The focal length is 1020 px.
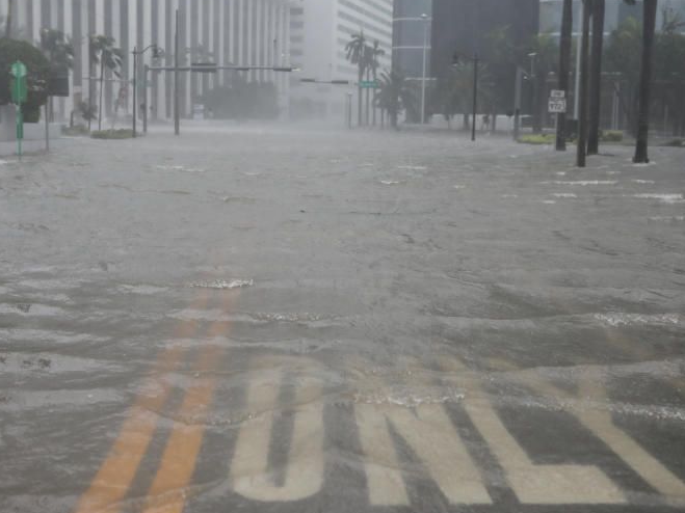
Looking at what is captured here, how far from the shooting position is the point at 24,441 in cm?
526

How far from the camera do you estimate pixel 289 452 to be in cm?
512

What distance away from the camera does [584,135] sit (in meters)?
34.3

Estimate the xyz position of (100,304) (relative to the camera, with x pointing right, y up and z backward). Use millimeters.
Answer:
(-2152, -429, -9066)

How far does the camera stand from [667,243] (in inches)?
549

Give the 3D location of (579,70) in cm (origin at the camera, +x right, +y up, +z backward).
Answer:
(892, 703, -3853)

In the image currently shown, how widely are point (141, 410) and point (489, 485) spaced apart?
2.14 metres

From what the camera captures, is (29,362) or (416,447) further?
(29,362)

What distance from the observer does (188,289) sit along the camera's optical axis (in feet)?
32.8

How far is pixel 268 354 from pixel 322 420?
5.45 feet

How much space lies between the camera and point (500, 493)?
4604 mm

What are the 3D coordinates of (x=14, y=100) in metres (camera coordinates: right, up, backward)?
(-12.50, 5.95, -38.64)

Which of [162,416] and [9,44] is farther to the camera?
[9,44]

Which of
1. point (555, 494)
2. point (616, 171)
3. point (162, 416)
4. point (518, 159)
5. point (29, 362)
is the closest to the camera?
point (555, 494)

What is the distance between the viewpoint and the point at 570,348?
24.9 ft

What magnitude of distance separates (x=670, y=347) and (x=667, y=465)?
2.84 m

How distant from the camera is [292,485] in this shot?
15.2 ft

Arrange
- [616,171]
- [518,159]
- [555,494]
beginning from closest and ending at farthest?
[555,494] < [616,171] < [518,159]

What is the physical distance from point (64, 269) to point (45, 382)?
191 inches

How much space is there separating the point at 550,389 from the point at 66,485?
3.11 m

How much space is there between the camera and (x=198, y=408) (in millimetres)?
5883

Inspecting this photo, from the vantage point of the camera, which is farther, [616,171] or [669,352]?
[616,171]

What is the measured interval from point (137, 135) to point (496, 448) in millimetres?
70693
